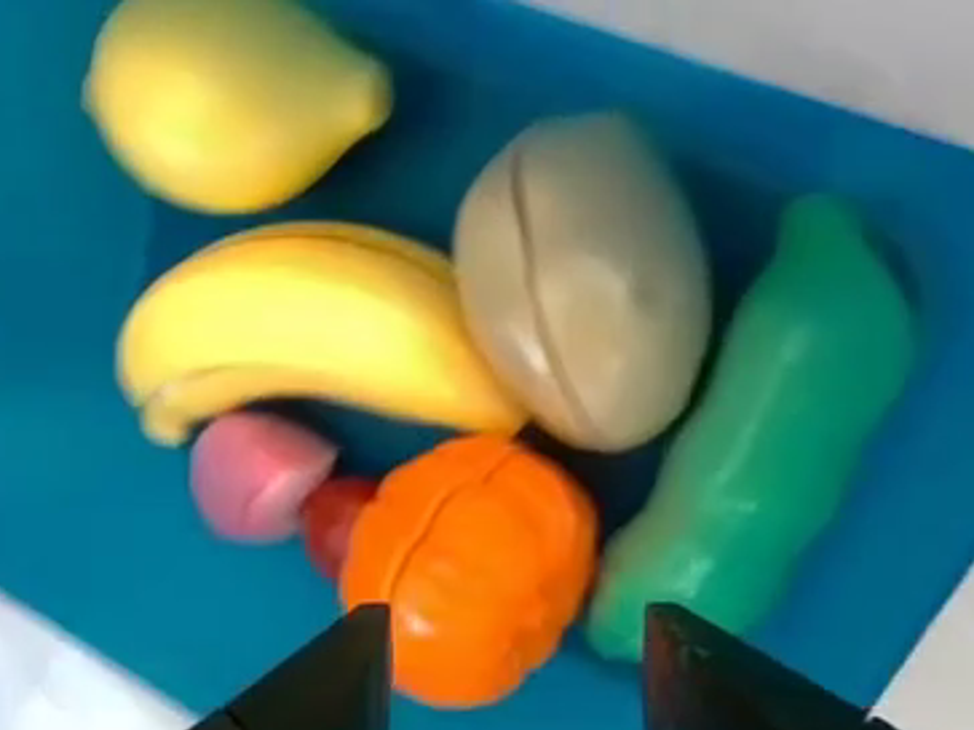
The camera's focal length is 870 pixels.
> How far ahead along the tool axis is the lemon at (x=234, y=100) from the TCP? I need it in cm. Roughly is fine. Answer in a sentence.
Along the tool axis, the lemon at (x=234, y=100) sits beyond the tool tip by 7cm.
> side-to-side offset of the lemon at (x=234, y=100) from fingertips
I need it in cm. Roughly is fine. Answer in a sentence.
Seen from the wrist camera, the lemon at (x=234, y=100) is offset from the fingertips by 5cm to the left.
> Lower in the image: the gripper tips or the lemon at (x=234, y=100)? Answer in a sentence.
The gripper tips are lower in the image.
